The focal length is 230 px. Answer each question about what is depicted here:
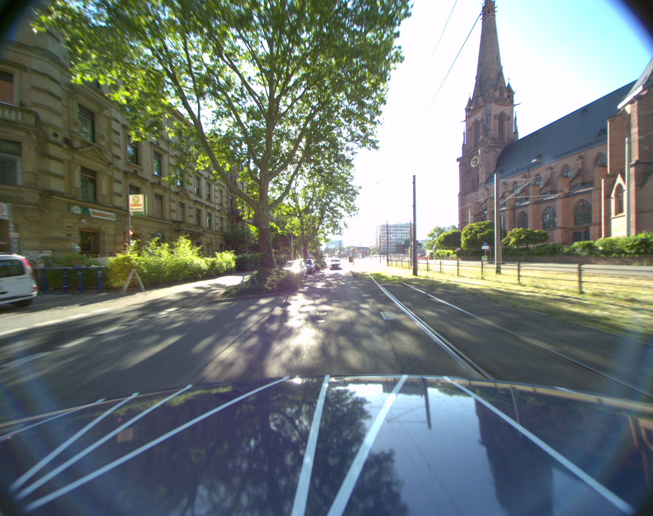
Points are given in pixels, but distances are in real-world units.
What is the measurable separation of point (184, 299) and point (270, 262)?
4.36 meters

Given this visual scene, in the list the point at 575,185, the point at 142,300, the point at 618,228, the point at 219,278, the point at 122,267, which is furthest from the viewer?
the point at 575,185

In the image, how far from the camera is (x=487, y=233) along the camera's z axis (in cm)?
4327

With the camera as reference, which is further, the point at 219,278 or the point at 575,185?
the point at 575,185

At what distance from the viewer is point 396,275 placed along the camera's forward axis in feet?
41.2

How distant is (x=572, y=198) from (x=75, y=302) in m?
64.6

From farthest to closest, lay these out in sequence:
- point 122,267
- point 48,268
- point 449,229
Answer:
point 449,229, point 48,268, point 122,267

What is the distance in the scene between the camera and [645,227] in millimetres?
22347

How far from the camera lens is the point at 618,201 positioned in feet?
97.9

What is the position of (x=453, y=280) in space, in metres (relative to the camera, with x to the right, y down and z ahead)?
(5.34, 0.84, 9.74)

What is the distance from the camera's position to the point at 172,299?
363 inches

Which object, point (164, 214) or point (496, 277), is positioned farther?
point (164, 214)

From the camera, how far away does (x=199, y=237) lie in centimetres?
2481

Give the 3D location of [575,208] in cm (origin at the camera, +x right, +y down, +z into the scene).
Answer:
(4472, -931, 4149)

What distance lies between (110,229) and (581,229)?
65039 mm

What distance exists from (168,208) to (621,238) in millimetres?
45704

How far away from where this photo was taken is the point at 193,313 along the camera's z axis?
689cm

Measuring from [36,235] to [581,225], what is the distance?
220 feet

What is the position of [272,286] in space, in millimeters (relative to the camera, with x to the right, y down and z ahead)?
(-2426, 1133, 10092)

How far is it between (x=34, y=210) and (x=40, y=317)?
8.99 meters

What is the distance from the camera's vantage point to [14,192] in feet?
36.2

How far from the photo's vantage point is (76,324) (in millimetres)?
5896
